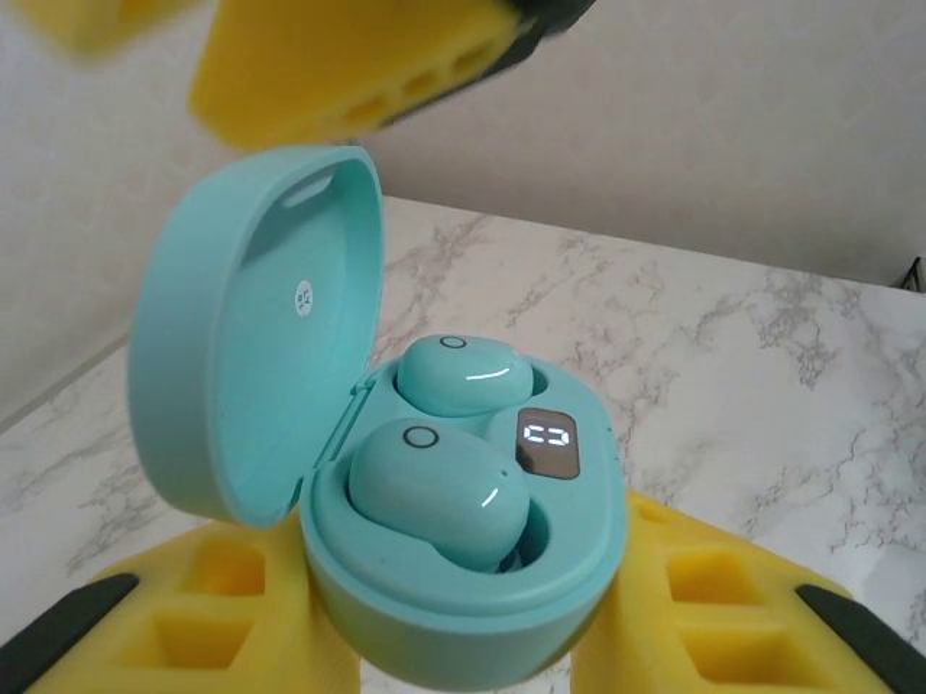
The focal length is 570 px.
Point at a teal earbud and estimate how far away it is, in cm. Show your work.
Position in the image: (426, 480)
Edge pixels: (358, 445), (522, 529)
Size in pixels = √((522 - 358)² + (529 - 445)²) = 184 px
True size ≈ 2.1 cm
Distance = focal length × true size / size in pixels = 570 × 2.1 / 184 = 6.5 cm
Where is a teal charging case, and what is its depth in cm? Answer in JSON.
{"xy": [255, 393], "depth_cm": 7.0}
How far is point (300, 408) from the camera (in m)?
0.083
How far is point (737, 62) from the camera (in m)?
0.561
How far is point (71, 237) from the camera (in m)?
0.518
